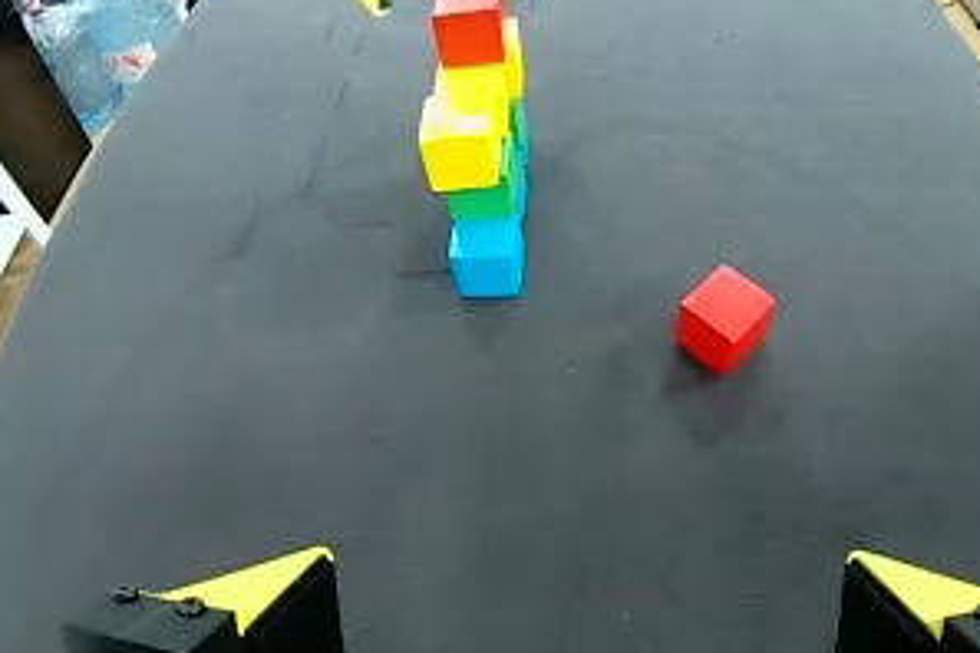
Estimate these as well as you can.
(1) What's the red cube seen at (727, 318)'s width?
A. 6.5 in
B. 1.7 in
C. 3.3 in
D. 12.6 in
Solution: B
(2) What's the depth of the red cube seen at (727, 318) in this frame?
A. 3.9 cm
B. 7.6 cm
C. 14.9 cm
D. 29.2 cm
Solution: D
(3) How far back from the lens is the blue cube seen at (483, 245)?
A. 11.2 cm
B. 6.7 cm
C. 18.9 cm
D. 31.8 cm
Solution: D
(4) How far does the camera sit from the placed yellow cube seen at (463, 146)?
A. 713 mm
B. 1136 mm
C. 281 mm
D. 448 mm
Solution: C
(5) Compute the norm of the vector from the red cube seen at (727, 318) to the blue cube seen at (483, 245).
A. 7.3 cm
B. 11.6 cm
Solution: B
